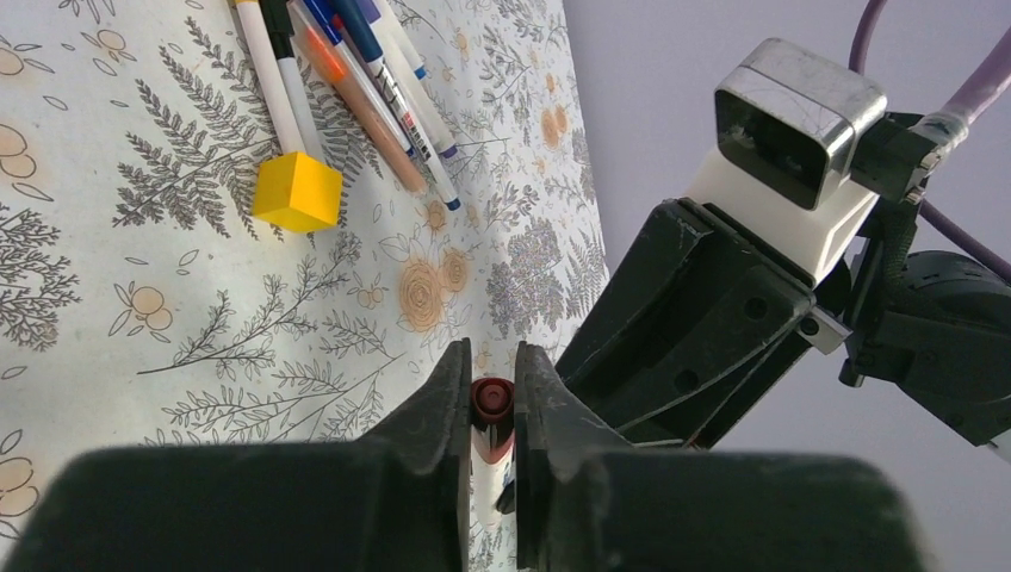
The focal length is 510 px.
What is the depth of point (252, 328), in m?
0.212
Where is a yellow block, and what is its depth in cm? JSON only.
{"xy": [296, 203], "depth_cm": 20.8}
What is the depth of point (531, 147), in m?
0.474
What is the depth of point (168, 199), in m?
0.187
